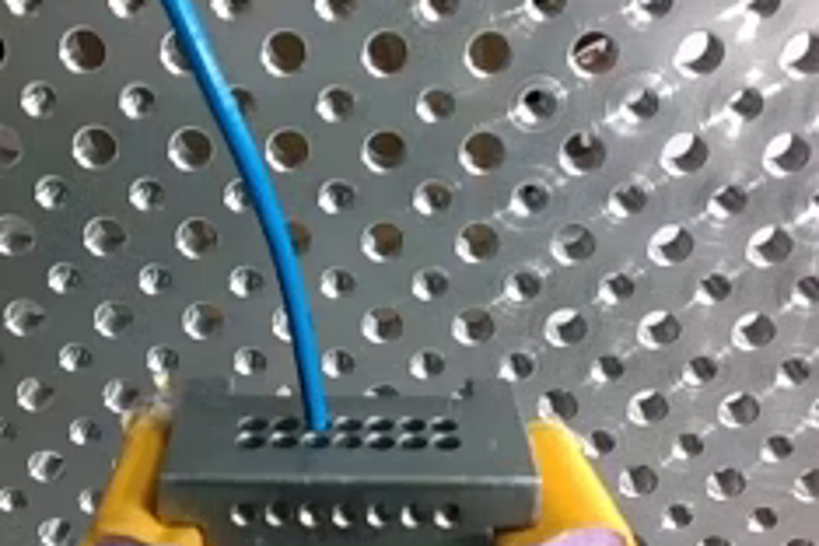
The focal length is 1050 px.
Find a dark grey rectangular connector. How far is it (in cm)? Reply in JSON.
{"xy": [397, 484], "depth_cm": 10.8}
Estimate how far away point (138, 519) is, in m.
0.111
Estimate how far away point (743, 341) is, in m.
0.233
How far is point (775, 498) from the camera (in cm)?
24.8
